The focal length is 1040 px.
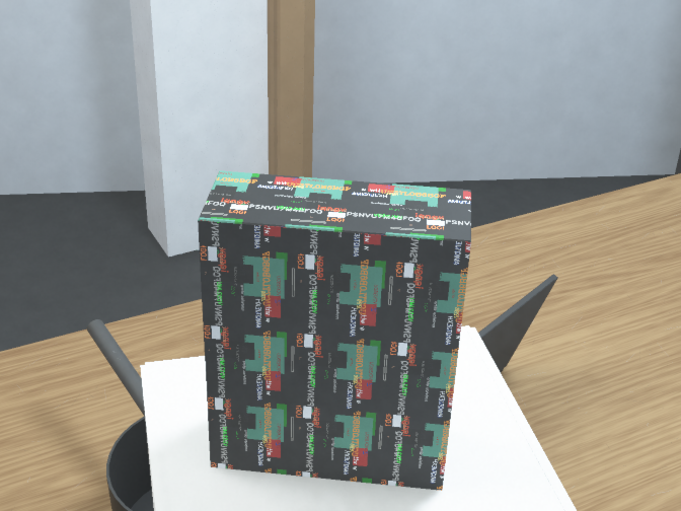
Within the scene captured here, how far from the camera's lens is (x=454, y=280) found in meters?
0.609

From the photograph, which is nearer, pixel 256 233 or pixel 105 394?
pixel 256 233

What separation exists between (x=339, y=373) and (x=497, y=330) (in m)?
0.651

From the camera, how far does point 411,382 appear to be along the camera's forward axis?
2.145 ft

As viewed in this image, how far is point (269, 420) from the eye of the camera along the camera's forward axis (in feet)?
2.242

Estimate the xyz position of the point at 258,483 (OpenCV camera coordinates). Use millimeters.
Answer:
(-55, 153, 702)

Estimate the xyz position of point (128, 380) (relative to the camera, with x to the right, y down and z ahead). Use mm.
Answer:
(-255, 150, 1248)

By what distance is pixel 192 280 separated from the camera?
2.896 m

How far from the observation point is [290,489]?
0.698 metres

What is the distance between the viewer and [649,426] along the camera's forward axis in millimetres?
1394

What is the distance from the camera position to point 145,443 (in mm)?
1223

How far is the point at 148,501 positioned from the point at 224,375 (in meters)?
0.638

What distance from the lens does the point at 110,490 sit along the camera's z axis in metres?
1.109

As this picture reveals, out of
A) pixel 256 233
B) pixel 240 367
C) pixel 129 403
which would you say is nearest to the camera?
pixel 256 233

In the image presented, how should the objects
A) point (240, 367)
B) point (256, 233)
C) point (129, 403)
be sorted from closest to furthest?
point (256, 233)
point (240, 367)
point (129, 403)

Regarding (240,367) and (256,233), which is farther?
(240,367)

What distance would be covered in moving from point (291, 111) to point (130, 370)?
167.2 centimetres

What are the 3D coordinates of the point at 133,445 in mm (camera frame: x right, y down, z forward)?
(-240, 220, 1205)

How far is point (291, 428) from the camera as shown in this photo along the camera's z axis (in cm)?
68.5

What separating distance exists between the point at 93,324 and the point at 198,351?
225 millimetres

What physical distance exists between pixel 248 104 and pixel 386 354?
2.284 metres

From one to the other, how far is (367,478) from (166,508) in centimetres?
13.4
